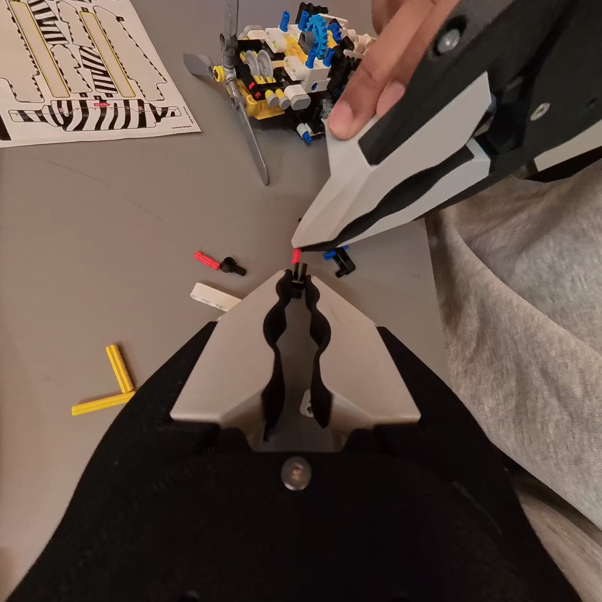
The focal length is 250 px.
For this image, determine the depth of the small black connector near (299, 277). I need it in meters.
0.145 meters.
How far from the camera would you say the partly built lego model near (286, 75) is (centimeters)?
17.4 centimeters.
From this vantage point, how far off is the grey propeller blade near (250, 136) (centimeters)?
17.3 centimeters.
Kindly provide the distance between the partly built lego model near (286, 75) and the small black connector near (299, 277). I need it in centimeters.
14.5 centimeters.
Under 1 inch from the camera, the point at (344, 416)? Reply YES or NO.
NO.
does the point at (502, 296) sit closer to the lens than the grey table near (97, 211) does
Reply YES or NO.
NO.
